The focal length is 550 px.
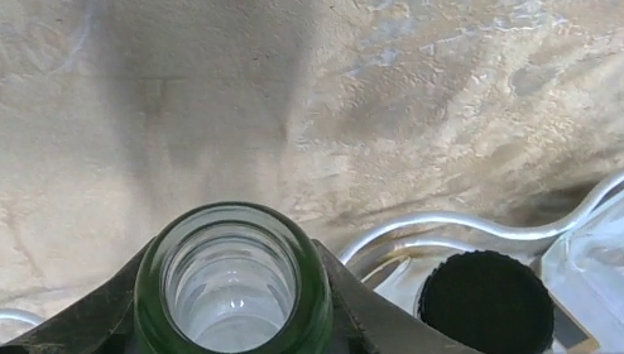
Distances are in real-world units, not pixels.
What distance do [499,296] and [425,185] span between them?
83 mm

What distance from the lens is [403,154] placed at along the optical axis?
0.590ft

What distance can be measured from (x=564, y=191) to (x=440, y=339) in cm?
18.6

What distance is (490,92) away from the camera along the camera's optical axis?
6.16 inches

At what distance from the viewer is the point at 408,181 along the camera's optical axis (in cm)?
19.9

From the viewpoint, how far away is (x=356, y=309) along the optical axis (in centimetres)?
9.8

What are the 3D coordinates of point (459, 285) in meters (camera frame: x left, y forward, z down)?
(-0.033, 0.128, 0.024)

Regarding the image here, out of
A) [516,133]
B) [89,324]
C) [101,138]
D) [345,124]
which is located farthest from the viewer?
[516,133]

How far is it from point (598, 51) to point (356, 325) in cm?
10.6

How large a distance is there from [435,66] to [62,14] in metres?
0.087

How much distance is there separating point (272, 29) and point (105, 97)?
0.041m

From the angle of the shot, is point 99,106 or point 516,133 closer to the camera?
point 99,106

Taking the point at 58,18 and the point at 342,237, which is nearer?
the point at 58,18

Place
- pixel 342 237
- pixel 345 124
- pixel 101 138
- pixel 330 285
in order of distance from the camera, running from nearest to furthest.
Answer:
pixel 330 285 < pixel 101 138 < pixel 345 124 < pixel 342 237

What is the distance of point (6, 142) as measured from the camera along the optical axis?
12.6cm

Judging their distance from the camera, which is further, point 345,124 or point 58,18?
point 345,124

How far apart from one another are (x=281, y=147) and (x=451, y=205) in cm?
10.1

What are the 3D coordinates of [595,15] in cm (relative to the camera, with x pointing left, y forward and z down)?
(-6.5, 13.5, -3.7)

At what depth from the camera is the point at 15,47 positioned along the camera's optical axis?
10.0cm

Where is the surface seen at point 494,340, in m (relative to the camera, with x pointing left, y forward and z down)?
(-0.039, 0.124, 0.036)

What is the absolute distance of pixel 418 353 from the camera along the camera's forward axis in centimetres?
7.4

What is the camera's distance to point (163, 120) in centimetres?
13.4

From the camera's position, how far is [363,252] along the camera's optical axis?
237 mm
